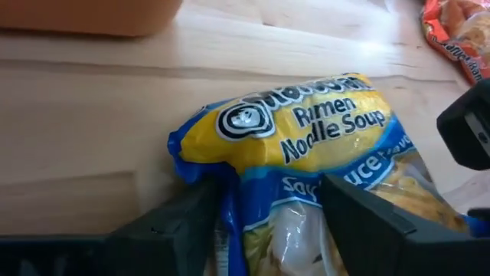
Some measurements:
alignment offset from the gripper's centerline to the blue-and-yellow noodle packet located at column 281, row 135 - Right by 0.3 cm and up by 2.5 cm.
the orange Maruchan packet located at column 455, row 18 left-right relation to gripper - Right.
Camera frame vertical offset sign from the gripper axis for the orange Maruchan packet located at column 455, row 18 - Up.
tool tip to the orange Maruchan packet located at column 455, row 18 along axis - 18.6 cm.
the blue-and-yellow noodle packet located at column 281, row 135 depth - 9.3 cm.
